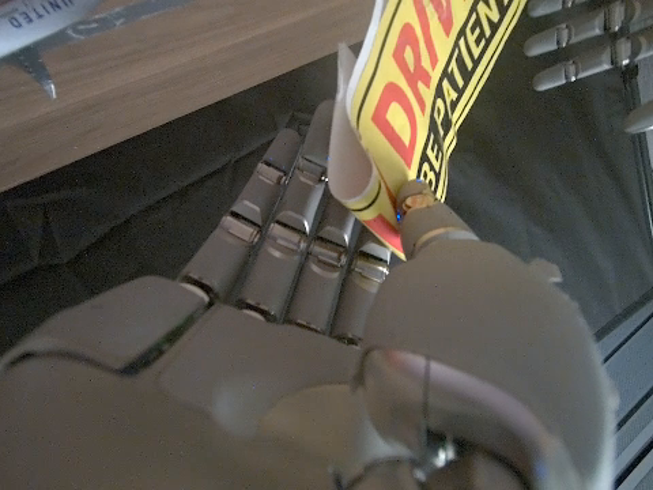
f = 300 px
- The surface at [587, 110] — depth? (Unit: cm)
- 66.4 centimeters.
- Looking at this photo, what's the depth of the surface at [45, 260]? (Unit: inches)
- 16.3 inches.
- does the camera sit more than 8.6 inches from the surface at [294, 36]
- Yes.
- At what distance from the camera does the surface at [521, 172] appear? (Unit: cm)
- 63.6 centimeters.
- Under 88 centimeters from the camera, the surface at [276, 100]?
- Yes.
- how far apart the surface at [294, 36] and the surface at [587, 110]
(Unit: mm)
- 676 millimeters.
